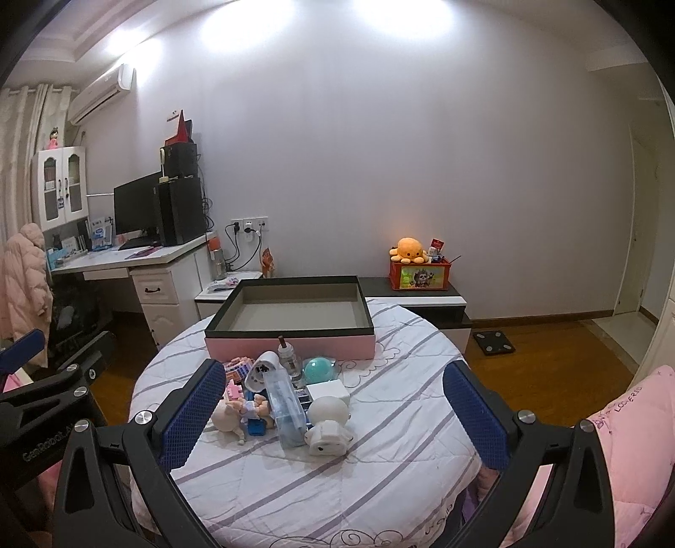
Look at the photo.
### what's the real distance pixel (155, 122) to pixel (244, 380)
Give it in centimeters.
193.5 cm

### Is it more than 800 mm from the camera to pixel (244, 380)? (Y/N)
N

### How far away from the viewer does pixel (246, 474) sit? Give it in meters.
0.217 m

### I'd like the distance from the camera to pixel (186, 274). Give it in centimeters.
122.4 cm

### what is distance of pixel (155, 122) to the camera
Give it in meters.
1.229 m

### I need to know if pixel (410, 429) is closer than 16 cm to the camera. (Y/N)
N

